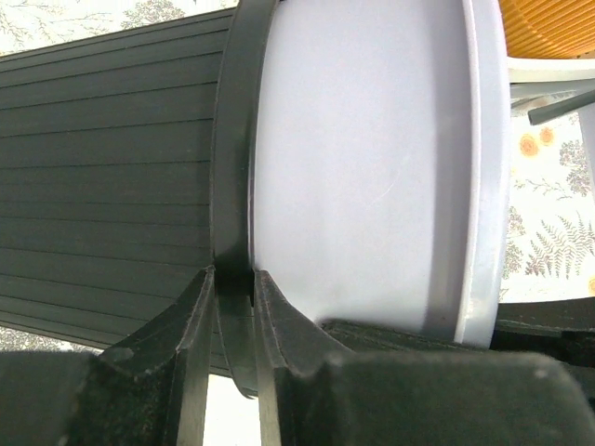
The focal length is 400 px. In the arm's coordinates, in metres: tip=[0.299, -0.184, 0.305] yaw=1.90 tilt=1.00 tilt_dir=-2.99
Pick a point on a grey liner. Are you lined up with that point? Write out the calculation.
Grey liner: at (356, 167)
Spot straight below the gripper: (234, 277)
Error right in the image ≈ 0.035 m
Error up in the image ≈ 0.037 m
Image right, in the arm's axes = (cos(yaw), sin(yaw)) = (cos(1.90), sin(1.90)) = (-0.323, 0.946)
Image up, in the arm's axes = (-sin(yaw), cos(yaw)) = (-0.946, -0.323)
Move = error right × image right + error up × image up = 0.035 × (-0.323, 0.946) + 0.037 × (-0.946, -0.323) = (-0.046, 0.021) m
Target = tip + move = (0.299, -0.184) + (-0.046, 0.021) = (0.253, -0.163) m
Length of the move = √((-0.046)² + 0.021²) = 0.051 m
Lined up (within 0.02 m)? 0.051 ≥ 0.02, so no
